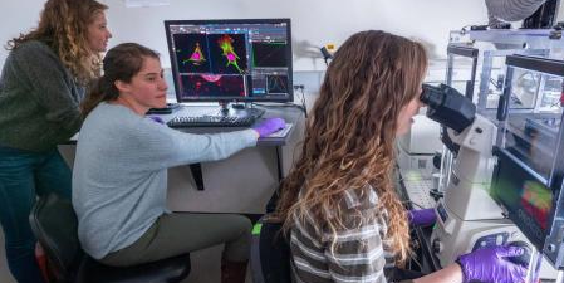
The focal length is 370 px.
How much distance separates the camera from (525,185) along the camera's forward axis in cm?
71

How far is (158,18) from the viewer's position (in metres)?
2.26

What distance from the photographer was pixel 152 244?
1.34m

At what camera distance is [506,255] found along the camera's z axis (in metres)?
0.79

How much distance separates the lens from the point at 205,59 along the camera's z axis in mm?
1979

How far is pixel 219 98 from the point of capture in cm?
203

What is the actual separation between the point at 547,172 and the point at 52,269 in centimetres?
151

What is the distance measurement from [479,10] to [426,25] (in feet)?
0.91

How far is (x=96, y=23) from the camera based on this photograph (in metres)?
1.61

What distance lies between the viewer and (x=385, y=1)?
1968mm

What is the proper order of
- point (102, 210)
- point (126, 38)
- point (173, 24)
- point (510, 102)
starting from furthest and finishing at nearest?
point (126, 38) > point (173, 24) > point (102, 210) > point (510, 102)

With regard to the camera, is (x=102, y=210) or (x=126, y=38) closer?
(x=102, y=210)

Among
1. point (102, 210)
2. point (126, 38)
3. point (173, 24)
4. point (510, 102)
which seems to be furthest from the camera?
point (126, 38)

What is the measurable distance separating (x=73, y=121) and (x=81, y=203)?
430 millimetres

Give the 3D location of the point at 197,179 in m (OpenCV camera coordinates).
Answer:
(-0.55, 0.25, 2.49)

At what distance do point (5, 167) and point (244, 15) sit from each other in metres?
1.34

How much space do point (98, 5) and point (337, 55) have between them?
1.26 m

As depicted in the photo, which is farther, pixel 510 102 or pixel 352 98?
pixel 510 102

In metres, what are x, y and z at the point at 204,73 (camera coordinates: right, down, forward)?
(-0.41, -0.36, 2.00)

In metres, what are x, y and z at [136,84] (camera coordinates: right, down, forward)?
(-0.50, -0.20, 1.34)

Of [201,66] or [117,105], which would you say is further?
[201,66]

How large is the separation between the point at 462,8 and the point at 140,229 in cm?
187

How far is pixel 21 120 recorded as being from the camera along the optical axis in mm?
1581
